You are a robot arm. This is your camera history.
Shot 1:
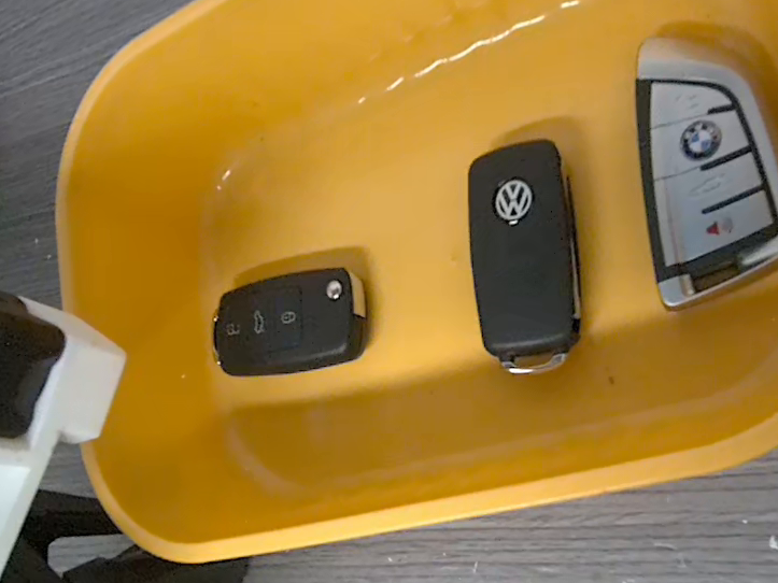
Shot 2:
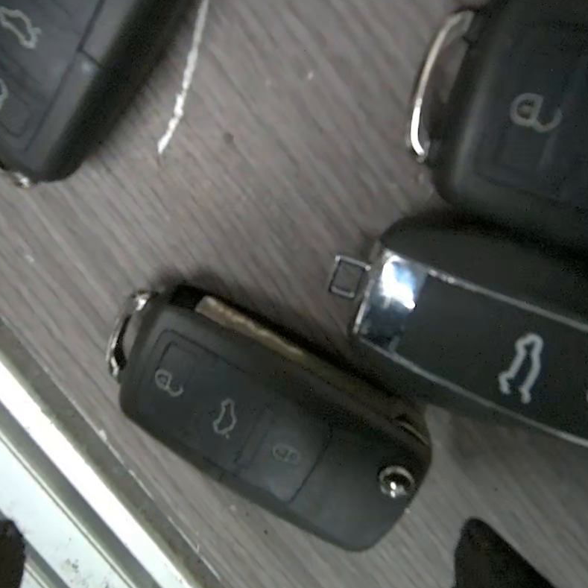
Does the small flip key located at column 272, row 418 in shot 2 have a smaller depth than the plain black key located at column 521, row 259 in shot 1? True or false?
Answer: True.
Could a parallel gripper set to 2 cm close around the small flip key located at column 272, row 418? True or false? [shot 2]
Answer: False.
